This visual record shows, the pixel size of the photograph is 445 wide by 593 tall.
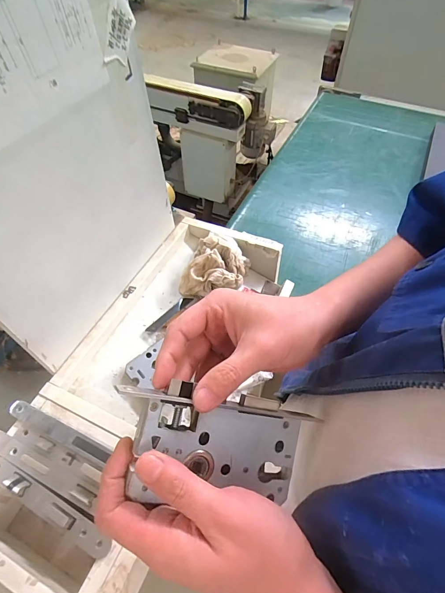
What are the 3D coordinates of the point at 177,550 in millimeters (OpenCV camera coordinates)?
(-25, 142, 186)

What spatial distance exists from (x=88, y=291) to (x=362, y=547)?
1.389 feet

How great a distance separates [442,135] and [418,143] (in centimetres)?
9.9

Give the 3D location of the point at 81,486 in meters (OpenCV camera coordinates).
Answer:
(-0.157, 0.212, 0.372)

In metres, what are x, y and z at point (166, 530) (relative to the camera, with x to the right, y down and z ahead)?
(-0.032, 0.135, 0.193)

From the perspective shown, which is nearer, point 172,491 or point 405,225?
point 172,491

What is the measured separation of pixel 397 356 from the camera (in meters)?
0.21

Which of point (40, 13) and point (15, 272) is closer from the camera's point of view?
point (40, 13)

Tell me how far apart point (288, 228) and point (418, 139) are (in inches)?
30.88

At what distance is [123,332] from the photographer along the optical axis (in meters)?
0.53

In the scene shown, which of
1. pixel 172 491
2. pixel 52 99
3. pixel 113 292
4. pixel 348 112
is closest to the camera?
pixel 172 491

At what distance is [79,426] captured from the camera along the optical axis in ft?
1.36

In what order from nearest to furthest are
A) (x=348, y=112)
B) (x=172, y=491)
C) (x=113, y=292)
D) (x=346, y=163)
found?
(x=172, y=491), (x=113, y=292), (x=346, y=163), (x=348, y=112)

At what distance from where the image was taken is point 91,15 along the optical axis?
0.34 metres

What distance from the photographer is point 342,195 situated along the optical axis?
1.13 m

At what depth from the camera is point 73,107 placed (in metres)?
0.35

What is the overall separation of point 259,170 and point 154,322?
66.45 inches

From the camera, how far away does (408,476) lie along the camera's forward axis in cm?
18.0

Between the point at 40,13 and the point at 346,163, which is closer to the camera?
the point at 40,13

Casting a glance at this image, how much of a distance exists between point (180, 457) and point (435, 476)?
0.15 metres

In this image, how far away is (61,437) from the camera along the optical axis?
0.40 metres

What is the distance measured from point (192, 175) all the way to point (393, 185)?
1100mm

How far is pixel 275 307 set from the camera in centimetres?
25.3
